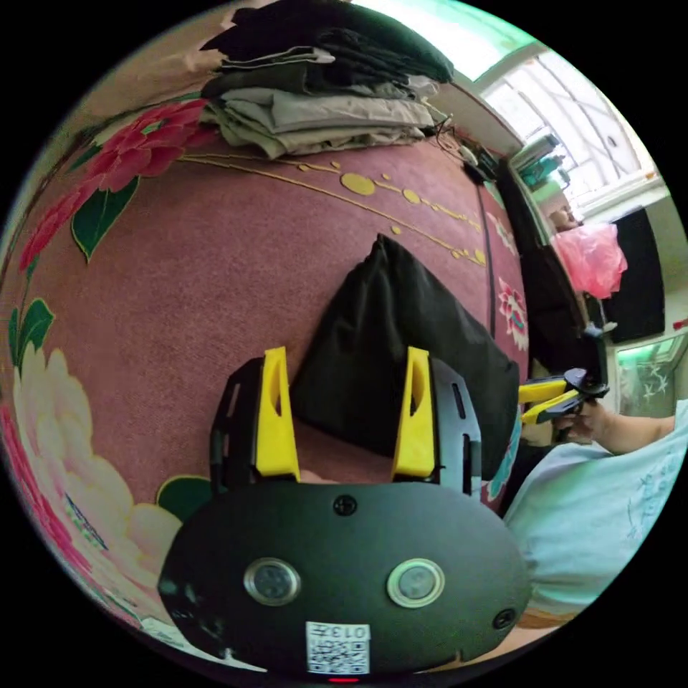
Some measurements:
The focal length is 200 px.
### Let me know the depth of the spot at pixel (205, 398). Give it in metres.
0.145m

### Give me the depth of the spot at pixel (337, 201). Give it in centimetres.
21.9cm

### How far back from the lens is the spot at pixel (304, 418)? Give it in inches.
6.2in

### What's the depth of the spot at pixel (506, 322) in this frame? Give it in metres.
0.310m

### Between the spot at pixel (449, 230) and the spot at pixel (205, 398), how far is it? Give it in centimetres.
41.1cm

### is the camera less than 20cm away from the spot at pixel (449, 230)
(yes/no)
no

